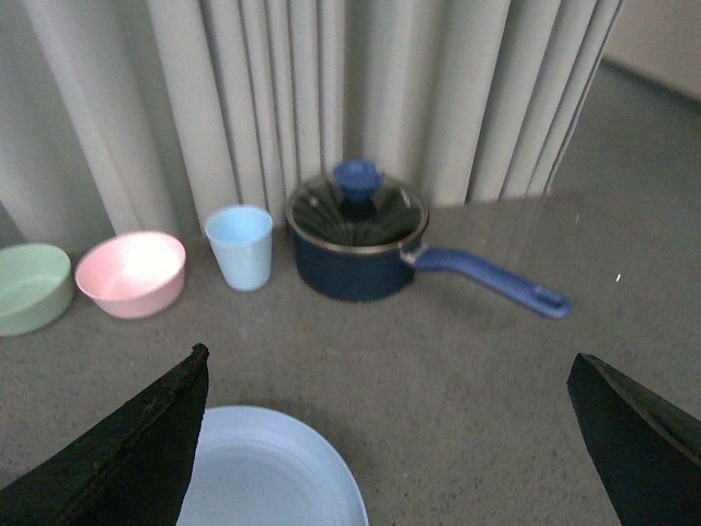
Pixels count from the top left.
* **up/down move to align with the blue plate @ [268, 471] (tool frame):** 26.4 cm down
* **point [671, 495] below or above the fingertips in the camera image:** below
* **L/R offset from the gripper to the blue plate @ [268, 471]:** 7.8 cm to the left
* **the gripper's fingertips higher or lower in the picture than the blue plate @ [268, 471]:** higher
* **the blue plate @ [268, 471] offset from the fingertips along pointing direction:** 15.6 cm
